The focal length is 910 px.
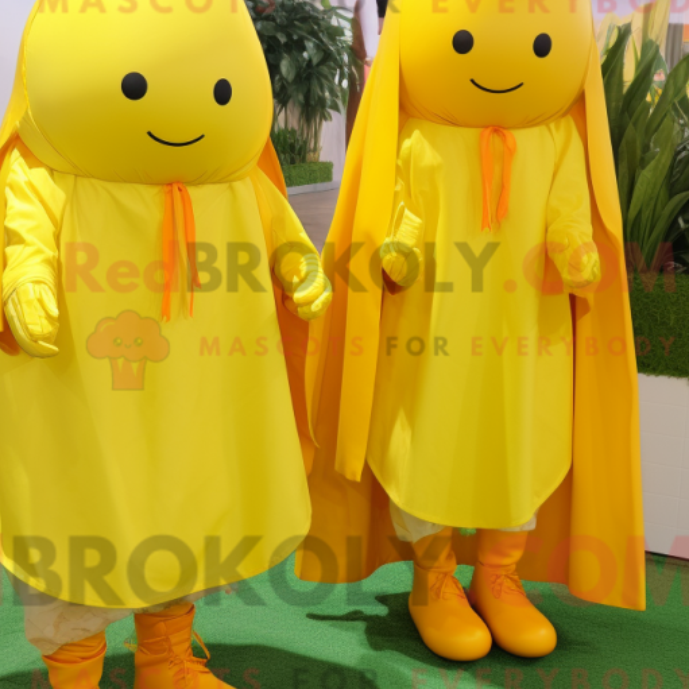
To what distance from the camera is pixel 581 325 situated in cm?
182

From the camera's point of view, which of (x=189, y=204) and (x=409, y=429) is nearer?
(x=189, y=204)

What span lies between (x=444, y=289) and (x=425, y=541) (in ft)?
1.91

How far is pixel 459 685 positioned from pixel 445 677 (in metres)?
0.03

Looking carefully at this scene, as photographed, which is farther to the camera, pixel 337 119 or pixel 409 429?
pixel 337 119

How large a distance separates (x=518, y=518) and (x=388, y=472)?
0.84 feet

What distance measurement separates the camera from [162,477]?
54.8 inches

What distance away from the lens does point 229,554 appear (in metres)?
1.47

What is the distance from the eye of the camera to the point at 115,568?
136 cm

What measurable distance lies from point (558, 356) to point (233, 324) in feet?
2.19

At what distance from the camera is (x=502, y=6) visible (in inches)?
60.6

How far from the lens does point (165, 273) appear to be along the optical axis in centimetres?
135

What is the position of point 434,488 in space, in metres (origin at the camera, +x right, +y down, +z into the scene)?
(0.17, 0.27, 1.74)

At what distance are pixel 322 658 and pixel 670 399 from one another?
1060 mm

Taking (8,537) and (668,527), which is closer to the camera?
(8,537)

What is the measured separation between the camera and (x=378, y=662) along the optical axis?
1886 mm

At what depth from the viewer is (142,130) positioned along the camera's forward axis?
127 cm

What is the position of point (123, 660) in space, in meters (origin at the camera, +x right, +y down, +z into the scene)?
(-0.45, 0.64, 1.88)

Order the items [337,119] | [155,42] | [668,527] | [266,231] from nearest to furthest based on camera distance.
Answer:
[155,42] → [266,231] → [668,527] → [337,119]

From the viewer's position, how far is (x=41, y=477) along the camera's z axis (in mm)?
1365

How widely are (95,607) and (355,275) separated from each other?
29.0 inches

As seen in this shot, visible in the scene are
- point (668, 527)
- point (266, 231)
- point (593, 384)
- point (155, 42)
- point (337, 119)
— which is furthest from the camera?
point (337, 119)

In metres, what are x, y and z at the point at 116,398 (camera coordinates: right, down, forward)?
(-0.34, 0.08, 1.35)
